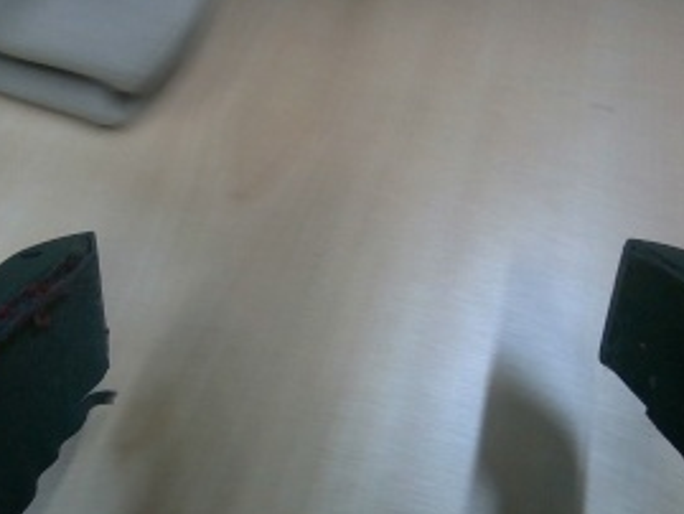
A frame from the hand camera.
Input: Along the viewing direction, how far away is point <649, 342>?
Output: roughly 8.4 cm
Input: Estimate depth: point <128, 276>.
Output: roughly 11.6 cm
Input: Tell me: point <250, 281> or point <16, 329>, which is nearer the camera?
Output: point <16, 329>
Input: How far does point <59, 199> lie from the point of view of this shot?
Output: roughly 12.4 cm
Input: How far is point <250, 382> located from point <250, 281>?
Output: roughly 2.2 cm
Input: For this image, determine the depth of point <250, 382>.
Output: roughly 10.8 cm
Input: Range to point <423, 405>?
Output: roughly 10.9 cm
